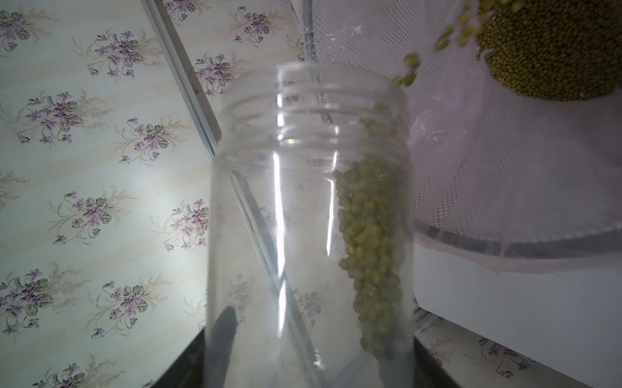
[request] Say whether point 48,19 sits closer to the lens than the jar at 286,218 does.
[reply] no
